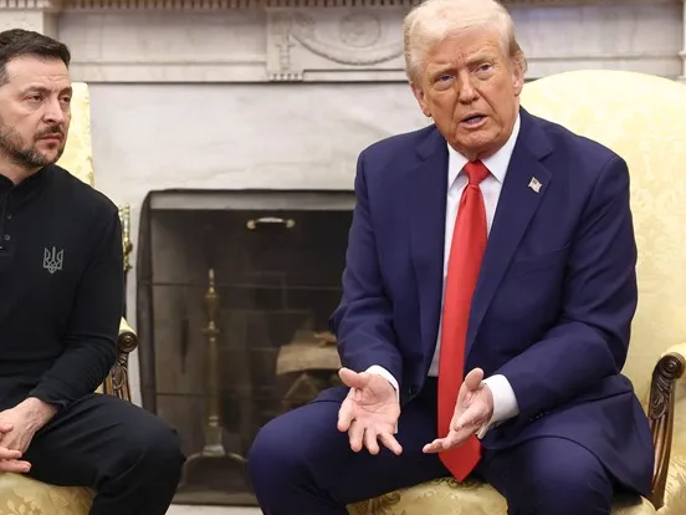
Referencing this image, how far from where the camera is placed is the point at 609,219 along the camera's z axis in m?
2.75

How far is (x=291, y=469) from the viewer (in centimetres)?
267

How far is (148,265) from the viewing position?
4.50 m

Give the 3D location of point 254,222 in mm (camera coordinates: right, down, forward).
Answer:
(-264, -105, 4461)

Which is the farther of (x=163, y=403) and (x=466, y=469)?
(x=163, y=403)

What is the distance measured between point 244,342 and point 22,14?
1193mm

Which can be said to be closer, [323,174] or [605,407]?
[605,407]

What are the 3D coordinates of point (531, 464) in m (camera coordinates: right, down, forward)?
(0.32, 0.35, 2.55)

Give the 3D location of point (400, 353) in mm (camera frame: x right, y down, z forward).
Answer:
(108, 180, 2821)

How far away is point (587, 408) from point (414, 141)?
2.08 feet

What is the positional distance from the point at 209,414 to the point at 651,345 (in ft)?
6.10

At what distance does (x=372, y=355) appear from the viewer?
2726 millimetres

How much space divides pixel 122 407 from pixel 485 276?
763mm

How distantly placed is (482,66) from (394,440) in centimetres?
70

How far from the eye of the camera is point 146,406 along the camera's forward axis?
4.55m

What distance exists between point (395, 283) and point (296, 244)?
168cm

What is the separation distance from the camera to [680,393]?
9.71ft

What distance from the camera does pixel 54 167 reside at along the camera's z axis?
3.08 m

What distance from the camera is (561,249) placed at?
8.98 feet

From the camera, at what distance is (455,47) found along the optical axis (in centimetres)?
275

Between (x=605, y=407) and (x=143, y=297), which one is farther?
(x=143, y=297)
